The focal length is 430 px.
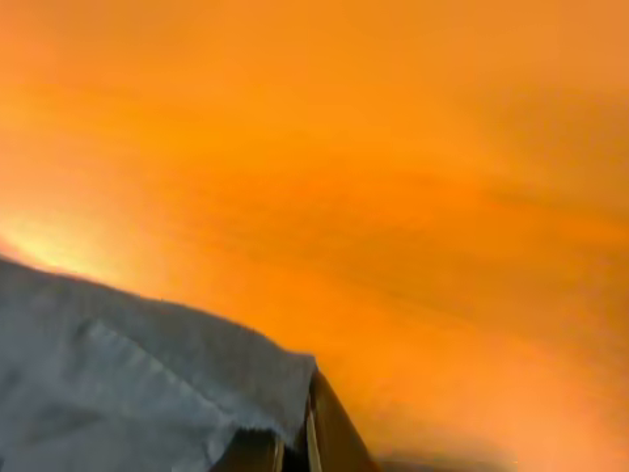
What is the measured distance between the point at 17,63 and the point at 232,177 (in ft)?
0.605

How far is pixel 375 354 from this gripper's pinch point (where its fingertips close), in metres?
0.207

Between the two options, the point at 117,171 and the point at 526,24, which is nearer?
the point at 526,24

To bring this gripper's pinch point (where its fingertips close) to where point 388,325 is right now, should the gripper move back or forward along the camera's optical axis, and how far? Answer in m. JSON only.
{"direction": "forward", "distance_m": 0.205}

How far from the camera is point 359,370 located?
0.938 feet

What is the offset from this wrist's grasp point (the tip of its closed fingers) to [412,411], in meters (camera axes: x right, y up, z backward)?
(0.066, -0.080, -0.183)

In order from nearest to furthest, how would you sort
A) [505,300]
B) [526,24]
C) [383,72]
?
[526,24]
[383,72]
[505,300]

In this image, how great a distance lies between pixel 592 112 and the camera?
0.267 meters

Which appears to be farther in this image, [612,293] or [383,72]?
[612,293]

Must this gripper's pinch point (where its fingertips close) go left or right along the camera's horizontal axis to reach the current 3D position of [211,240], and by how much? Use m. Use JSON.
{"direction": "left", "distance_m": 0.074}

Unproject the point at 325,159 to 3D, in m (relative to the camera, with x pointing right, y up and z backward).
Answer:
(0.009, 0.062, -0.344)

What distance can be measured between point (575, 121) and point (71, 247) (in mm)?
355

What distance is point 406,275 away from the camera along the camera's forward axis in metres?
0.316

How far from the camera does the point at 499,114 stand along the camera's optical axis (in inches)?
11.25

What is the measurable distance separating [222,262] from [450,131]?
0.621 feet

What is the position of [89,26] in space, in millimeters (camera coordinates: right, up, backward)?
(-158, 147, -291)

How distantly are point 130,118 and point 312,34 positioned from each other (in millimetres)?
171

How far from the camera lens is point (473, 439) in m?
0.274

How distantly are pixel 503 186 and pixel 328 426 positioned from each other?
12.39 inches

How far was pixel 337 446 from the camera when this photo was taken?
6.1 cm

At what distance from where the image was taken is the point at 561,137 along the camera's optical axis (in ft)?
0.950

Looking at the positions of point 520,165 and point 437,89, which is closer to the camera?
point 437,89

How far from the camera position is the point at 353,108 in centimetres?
30.8

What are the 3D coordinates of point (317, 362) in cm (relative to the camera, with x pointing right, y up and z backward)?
(0.2, -8.5, -28.6)

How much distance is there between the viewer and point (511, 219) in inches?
13.44

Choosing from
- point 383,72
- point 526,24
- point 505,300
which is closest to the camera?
point 526,24

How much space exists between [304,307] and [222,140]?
0.152 m
